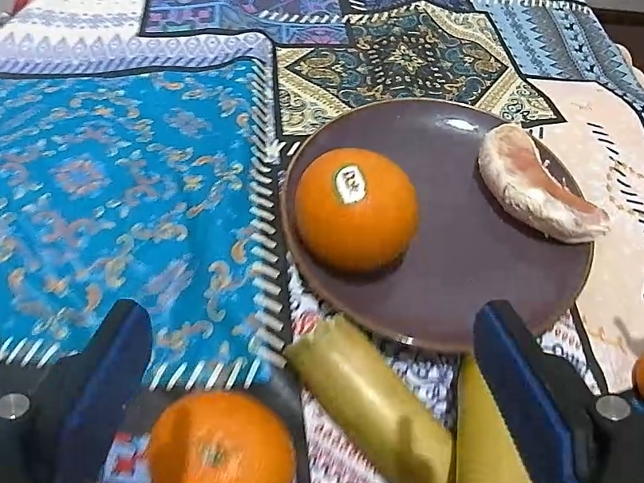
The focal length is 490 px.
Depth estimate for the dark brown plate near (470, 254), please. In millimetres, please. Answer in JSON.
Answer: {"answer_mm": 278}
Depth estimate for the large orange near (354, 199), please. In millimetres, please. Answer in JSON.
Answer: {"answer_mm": 233}
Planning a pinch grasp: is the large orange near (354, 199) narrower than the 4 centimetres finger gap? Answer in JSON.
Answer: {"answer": false}
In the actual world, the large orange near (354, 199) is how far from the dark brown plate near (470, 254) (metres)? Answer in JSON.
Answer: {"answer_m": 0.093}
